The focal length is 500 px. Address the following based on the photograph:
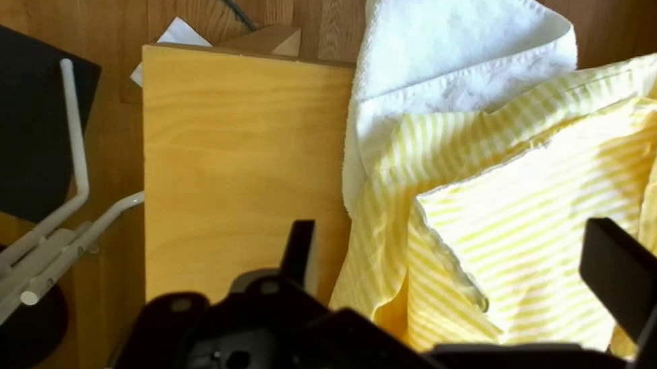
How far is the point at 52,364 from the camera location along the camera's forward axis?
1.29 meters

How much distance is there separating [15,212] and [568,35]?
1.20 metres

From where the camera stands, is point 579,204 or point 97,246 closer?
point 579,204

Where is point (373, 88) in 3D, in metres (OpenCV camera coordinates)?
(0.028, -0.060, 0.303)

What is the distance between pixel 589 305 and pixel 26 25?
3.602 feet

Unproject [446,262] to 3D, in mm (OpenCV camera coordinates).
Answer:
(56, 37, 233)

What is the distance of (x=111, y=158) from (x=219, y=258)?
849 mm

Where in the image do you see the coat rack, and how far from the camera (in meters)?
(21,276), 0.616 meters

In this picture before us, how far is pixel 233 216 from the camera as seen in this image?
1.135ft

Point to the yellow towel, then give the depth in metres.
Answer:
[544, 212], 0.309 metres

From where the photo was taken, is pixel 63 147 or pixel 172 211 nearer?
pixel 172 211

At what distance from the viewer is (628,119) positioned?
29.4cm

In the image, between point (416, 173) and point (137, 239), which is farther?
point (137, 239)

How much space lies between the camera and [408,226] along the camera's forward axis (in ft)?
0.87

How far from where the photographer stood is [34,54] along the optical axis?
3.340ft

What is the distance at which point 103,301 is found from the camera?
122.4cm

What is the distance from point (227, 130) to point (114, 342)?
1127mm

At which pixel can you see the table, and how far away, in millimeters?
(240, 158), 332 millimeters

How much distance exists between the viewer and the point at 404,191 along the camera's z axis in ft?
0.93

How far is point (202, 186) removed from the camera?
0.34 metres

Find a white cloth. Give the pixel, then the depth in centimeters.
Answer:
(458,40), 31.4 centimeters
